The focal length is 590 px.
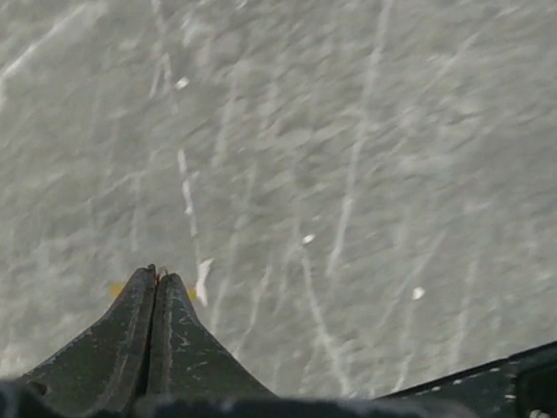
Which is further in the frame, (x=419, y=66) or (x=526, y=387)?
(x=526, y=387)

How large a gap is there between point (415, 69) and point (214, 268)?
218 millimetres

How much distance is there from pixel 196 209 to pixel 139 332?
300 mm

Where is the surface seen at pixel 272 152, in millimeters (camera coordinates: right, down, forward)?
(-6, -40, 418)

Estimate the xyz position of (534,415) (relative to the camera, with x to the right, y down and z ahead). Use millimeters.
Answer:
(210, 173, 522)

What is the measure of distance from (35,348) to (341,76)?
285 mm

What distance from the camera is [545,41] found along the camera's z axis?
52.3cm

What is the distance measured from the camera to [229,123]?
40.3 cm

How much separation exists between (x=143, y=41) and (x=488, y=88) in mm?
283

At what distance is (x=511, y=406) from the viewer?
52.4 cm

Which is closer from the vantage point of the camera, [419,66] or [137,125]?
[137,125]

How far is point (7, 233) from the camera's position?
34.1 centimetres

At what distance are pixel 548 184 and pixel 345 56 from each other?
0.218 m

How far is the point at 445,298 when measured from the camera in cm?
49.0

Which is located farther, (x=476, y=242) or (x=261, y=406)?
(x=476, y=242)

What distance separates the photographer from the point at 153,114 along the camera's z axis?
1.243 ft

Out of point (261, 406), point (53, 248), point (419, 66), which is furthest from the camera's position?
point (419, 66)

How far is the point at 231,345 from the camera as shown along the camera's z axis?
411mm

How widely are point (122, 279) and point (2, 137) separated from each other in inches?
4.66

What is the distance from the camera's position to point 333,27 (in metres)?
0.435

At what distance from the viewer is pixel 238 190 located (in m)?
0.408

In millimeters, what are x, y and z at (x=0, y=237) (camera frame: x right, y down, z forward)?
(-172, 18, 340)

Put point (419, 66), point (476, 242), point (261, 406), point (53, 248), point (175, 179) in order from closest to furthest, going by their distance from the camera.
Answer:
point (261, 406) < point (53, 248) < point (175, 179) < point (419, 66) < point (476, 242)
